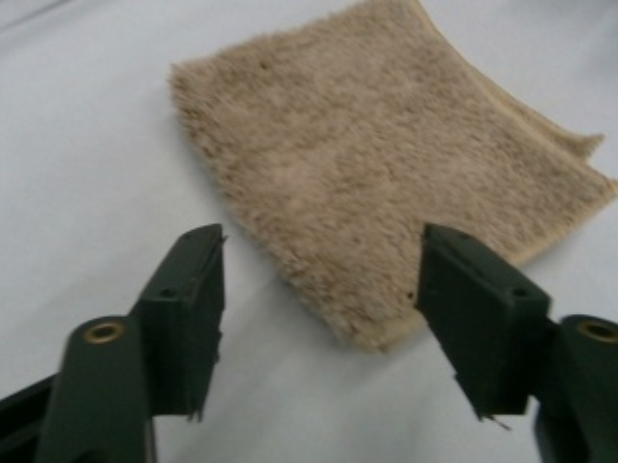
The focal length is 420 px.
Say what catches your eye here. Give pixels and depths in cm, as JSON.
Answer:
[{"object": "folded tan towel", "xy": [381, 164], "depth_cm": 15.8}]

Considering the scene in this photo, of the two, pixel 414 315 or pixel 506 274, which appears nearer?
pixel 506 274

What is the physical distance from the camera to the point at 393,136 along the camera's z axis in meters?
0.17

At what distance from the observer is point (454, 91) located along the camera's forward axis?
0.18m

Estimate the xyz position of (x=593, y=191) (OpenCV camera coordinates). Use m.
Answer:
(0.107, -0.015, 0.165)

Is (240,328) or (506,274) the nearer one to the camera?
(506,274)

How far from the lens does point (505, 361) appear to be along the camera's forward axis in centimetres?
7.2

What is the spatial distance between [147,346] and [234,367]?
0.223 ft

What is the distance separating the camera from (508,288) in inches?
2.87

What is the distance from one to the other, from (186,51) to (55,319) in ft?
0.43

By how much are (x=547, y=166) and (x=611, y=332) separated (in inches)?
4.59

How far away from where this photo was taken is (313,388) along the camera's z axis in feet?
0.43

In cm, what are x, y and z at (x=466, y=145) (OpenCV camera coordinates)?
(6.1, -3.4, 16.9)

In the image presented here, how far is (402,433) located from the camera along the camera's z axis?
0.426 ft

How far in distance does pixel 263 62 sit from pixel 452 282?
0.12 metres

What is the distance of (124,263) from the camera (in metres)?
0.14

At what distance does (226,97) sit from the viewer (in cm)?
16.1

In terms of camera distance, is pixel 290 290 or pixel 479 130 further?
pixel 479 130
